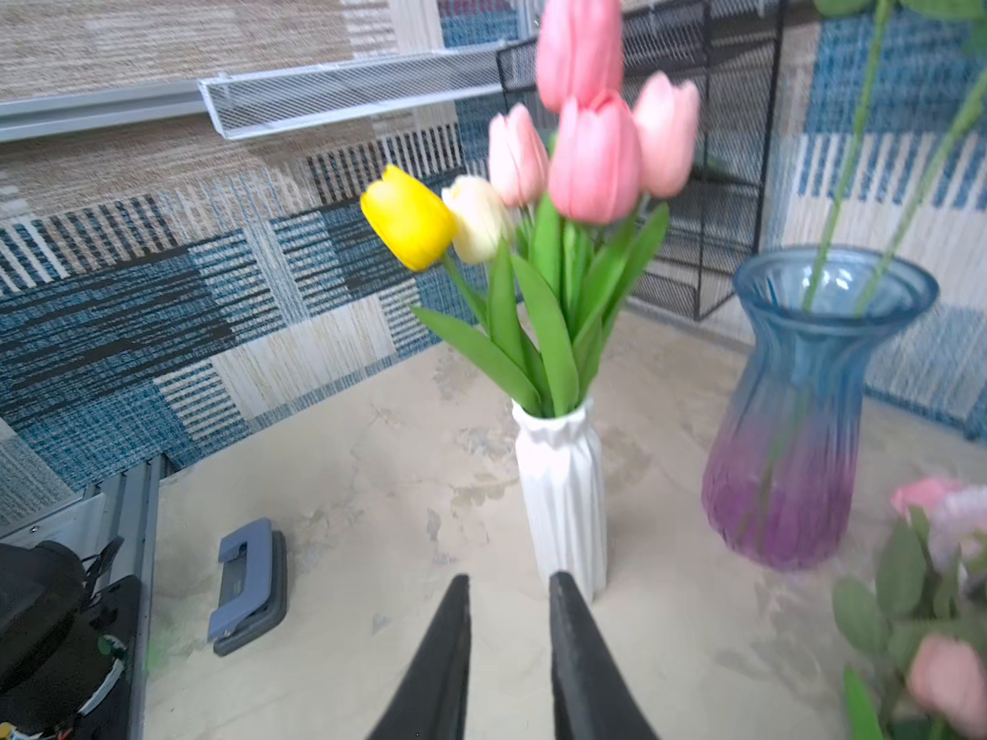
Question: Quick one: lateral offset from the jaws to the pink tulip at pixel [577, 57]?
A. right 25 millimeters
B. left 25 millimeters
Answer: A. right 25 millimeters

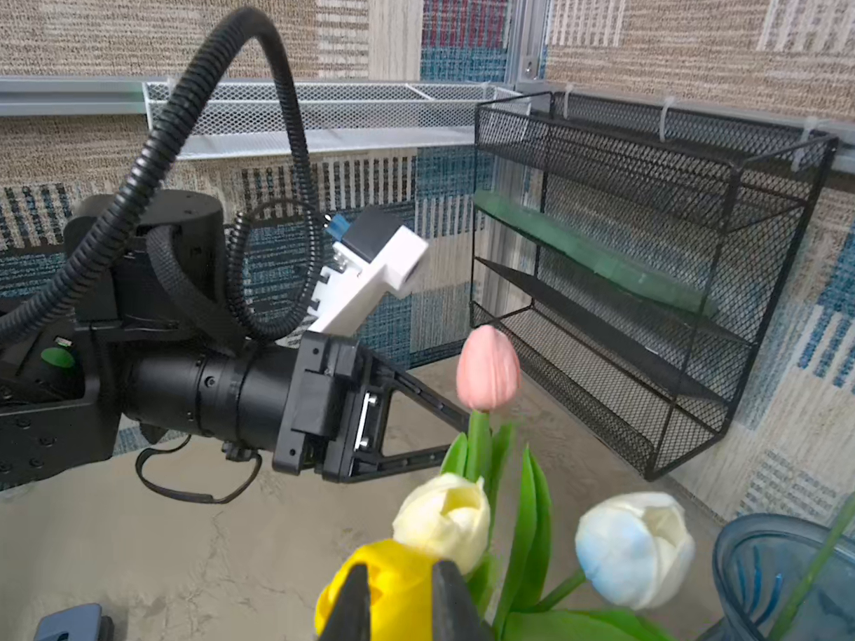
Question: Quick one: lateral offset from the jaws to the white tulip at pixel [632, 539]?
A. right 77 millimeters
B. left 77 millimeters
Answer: A. right 77 millimeters

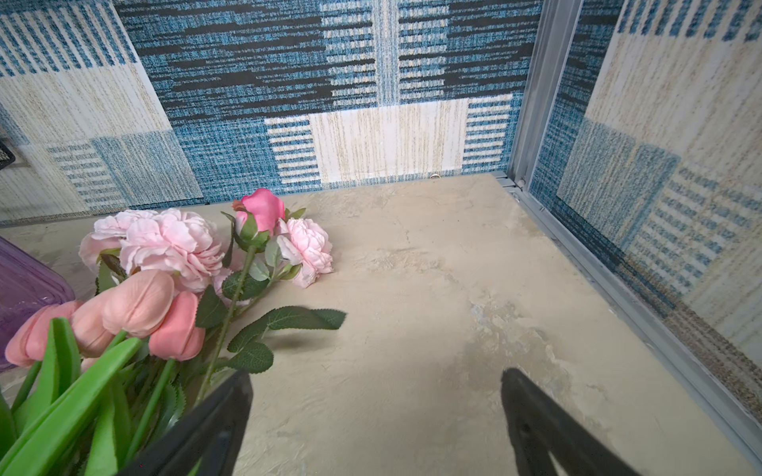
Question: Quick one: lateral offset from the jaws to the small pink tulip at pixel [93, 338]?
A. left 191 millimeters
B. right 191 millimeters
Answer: A. left 191 millimeters

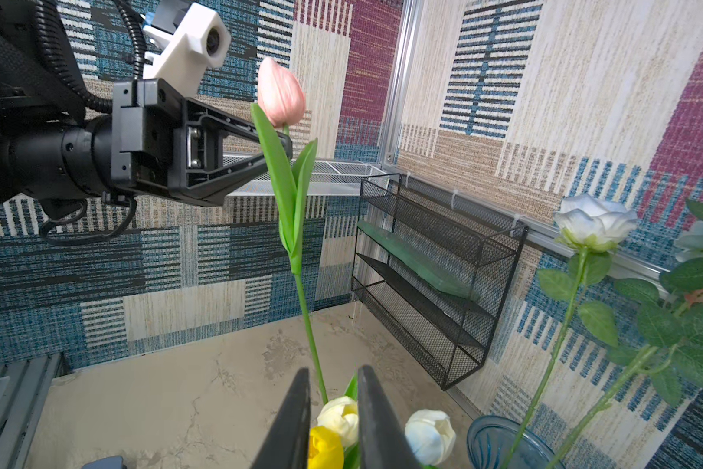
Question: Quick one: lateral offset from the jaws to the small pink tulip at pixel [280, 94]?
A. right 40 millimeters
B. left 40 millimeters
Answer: B. left 40 millimeters

